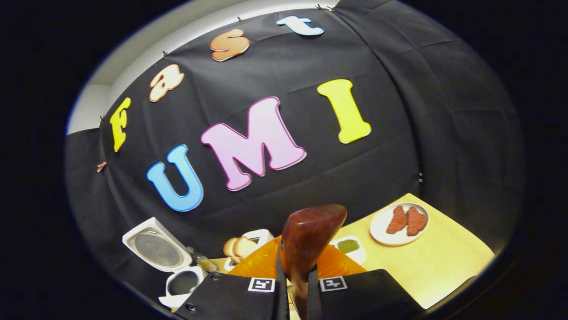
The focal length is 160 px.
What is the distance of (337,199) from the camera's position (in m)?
0.640

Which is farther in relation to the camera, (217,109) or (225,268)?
(217,109)

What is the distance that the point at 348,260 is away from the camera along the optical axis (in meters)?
0.080

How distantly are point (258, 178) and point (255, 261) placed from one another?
1.789ft

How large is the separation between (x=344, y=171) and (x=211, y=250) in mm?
833

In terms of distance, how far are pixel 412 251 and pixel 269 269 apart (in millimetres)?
436

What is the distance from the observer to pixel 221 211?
63.7 centimetres

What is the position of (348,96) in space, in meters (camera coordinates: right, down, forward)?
(0.276, -0.320, 0.590)

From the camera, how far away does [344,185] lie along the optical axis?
0.632 meters

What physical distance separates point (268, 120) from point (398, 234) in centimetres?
65.3

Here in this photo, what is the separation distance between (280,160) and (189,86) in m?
0.601

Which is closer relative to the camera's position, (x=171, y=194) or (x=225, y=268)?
(x=225, y=268)

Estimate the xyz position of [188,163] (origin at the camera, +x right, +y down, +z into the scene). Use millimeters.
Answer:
(-427, 14, 605)

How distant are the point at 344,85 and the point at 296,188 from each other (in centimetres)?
55.2

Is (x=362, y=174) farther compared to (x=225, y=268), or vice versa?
(x=362, y=174)

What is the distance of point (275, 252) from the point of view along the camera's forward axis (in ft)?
0.334

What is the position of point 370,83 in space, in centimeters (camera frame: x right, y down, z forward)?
(40.1, -42.7, 58.1)

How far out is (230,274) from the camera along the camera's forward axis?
6.2cm

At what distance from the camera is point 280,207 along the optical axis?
0.641 metres

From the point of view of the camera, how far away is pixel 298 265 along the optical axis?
7.1 centimetres

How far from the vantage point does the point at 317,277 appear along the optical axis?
0.064 metres
